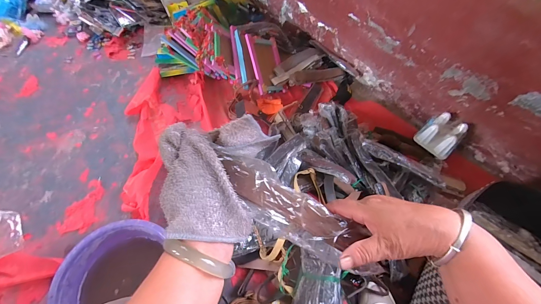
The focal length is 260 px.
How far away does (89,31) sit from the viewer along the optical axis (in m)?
1.224

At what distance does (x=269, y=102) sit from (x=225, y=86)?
216 millimetres

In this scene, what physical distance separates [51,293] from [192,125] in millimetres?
615

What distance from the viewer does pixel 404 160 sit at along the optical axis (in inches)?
32.55

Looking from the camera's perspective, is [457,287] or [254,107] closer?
[457,287]

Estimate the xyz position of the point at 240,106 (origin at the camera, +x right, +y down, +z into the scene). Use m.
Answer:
(-0.101, -0.156, 0.895)

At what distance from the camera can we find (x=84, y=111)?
1008 millimetres

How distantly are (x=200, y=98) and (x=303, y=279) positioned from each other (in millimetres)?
742

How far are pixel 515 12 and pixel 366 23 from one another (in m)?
0.414

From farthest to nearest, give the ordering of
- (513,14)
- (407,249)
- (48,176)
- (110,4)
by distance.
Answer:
(110,4)
(48,176)
(513,14)
(407,249)

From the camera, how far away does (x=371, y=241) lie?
0.268 metres

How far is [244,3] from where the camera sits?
1.280 meters

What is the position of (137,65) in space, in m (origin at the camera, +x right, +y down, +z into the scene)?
(-0.582, -0.379, 1.153)

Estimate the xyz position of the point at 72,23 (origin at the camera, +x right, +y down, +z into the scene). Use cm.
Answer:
(-93.8, -61.0, 125.2)

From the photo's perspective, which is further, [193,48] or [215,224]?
[193,48]

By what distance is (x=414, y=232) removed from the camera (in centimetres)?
25.3

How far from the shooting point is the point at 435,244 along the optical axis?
0.814 feet

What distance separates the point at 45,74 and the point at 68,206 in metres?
0.657

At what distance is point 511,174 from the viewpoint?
34.91 inches

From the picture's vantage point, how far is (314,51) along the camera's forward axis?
3.647ft

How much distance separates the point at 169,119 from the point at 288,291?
708 millimetres

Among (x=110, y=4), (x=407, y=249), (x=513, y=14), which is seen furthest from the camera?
(x=110, y=4)
